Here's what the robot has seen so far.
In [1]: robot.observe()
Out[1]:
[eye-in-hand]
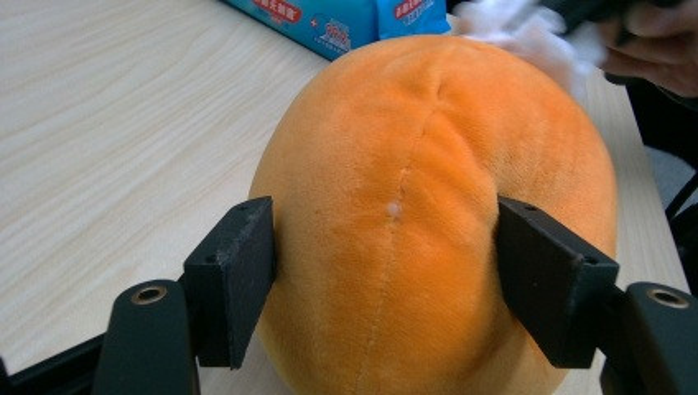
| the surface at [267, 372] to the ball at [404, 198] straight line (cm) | 9.8 |
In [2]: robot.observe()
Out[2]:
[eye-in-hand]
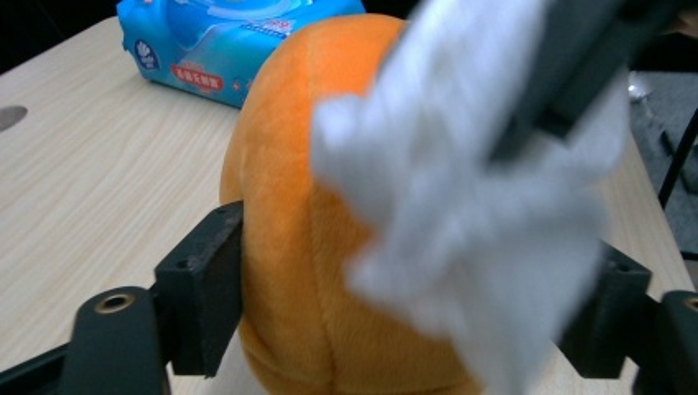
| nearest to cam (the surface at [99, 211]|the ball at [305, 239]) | ball at [305, 239] |
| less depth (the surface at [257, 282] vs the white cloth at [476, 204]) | white cloth at [476, 204] |
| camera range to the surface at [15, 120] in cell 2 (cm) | 31.8 |
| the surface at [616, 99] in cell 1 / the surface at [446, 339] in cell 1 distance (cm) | 38.2 |
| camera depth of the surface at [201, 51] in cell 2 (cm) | 27.2 |
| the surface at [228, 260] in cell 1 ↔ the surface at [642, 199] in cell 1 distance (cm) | 28.7 |
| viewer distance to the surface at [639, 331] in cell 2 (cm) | 6.6 |
